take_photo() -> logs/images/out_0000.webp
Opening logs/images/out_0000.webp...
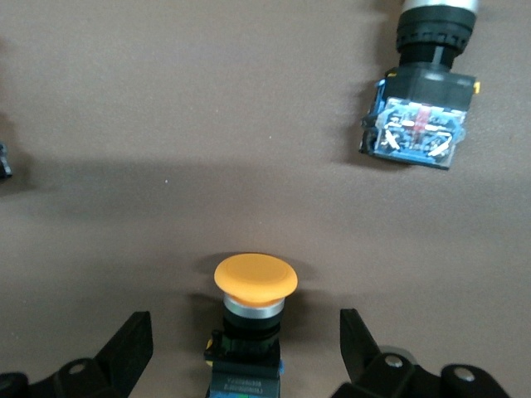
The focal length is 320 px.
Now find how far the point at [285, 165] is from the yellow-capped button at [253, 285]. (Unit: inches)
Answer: 2.4in
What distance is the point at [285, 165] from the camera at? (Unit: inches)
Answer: Depth: 6.4in.
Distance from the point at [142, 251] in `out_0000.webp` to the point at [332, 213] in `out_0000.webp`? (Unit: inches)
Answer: About 4.0in.
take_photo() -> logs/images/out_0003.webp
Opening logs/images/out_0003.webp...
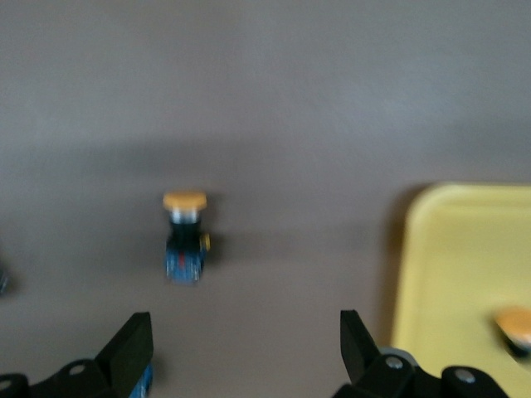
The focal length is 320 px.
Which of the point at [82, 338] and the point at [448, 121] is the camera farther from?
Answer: The point at [82, 338], by depth.
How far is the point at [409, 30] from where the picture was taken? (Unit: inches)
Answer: Roughly 10.7in from the viewpoint.
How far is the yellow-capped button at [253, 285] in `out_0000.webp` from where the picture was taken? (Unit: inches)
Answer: Roughly 5.6in from the viewpoint.
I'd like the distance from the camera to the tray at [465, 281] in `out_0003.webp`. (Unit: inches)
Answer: The tray at [465, 281] in `out_0003.webp` sits about 12.5in away.
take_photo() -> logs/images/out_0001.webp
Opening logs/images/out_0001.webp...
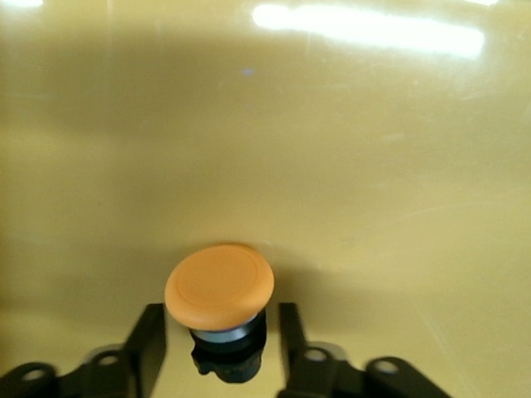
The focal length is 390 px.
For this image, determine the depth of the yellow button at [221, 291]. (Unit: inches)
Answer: About 5.2in.
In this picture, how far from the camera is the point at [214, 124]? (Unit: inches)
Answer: Close to 5.5in.
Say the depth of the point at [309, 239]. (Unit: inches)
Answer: Close to 6.1in.
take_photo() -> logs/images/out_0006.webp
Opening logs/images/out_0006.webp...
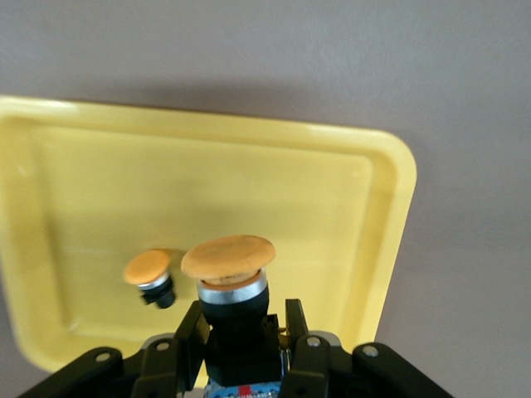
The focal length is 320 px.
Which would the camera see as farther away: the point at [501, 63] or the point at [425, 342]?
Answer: The farther one is the point at [425, 342].
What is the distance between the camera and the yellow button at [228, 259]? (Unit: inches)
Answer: Around 5.1in.
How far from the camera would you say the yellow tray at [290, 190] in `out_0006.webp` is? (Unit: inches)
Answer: It's about 10.7in away.
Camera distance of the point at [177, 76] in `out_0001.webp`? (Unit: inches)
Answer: Close to 5.3in.
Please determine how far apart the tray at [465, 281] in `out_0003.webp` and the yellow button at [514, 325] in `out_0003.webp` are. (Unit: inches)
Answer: Somewhere around 2.3in.
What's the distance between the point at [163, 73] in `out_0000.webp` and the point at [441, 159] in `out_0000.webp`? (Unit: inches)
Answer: ~5.3in
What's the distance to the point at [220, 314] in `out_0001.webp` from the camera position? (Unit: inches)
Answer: That's 5.0in.
